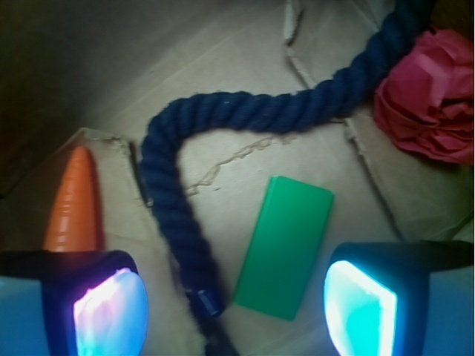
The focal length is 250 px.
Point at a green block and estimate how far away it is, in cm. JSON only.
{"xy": [276, 272], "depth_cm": 10.8}
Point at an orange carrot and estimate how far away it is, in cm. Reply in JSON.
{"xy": [71, 231], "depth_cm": 12.1}
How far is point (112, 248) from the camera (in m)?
0.133
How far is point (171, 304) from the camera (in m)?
0.127
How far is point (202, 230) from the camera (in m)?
0.127
